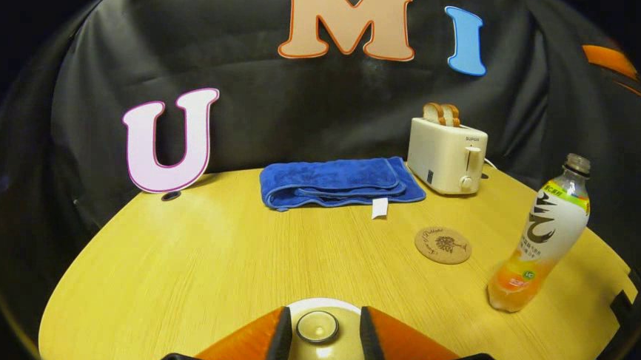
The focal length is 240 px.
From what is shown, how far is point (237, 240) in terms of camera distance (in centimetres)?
33.9

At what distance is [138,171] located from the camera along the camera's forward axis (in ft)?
1.712

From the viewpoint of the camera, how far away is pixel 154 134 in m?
0.522

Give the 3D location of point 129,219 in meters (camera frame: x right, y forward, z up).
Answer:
(-0.440, 0.409, -0.081)

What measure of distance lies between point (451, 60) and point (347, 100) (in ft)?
1.062

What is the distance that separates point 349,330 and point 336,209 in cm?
30.7

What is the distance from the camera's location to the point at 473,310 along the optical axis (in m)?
0.188

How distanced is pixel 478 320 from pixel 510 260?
8.4 cm

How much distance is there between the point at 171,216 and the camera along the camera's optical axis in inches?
16.33

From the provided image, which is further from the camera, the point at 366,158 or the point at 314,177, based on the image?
the point at 366,158

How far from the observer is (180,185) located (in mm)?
540

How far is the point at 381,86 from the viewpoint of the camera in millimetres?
540

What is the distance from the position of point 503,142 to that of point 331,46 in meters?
0.611

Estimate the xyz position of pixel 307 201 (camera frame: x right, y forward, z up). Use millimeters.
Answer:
(-24, 432, -44)

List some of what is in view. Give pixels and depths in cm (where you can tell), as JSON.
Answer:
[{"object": "folded blue towel", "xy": [339, 182], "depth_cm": 47.5}, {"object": "water bottle", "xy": [539, 236]}, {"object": "wooden table", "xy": [187, 265], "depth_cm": 27.7}, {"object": "round cork coaster", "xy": [442, 245], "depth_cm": 30.4}, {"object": "cream toaster", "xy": [446, 154], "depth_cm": 41.6}]

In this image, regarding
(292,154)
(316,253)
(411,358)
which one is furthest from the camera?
(292,154)

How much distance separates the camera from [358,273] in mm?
268

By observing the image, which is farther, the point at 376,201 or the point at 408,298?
the point at 376,201
